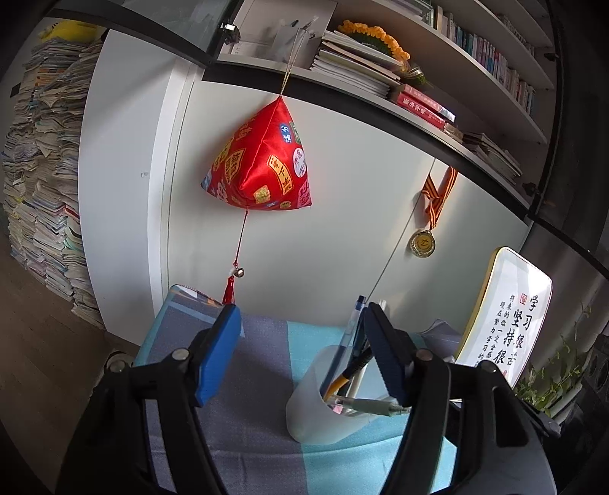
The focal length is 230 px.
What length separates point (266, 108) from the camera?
1.078ft

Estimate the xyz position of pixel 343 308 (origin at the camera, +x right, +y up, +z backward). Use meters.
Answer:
(0.100, -0.160, -0.601)

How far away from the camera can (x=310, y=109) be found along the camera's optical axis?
373 mm

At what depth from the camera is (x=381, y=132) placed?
40.0 centimetres

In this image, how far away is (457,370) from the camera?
6.7 centimetres

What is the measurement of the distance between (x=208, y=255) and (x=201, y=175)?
18.2cm

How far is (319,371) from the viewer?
0.170 meters

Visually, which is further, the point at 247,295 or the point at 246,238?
the point at 247,295

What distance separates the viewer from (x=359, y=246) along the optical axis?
1.686 ft

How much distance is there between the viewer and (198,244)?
48.3 centimetres

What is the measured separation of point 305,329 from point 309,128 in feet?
1.125

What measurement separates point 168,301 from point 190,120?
0.331 metres

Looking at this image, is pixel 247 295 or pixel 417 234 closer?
pixel 417 234

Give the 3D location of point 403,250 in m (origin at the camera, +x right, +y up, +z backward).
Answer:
(0.235, -0.004, -0.529)

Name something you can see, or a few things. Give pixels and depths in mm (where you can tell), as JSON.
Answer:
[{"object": "red stuffed ornament", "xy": [263, 164], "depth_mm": 278}, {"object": "plant", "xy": [551, 380]}, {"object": "medal", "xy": [423, 244], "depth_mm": 507}]

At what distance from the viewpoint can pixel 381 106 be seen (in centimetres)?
38.9

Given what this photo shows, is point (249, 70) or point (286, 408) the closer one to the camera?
point (286, 408)

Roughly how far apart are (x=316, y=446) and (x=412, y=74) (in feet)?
2.512
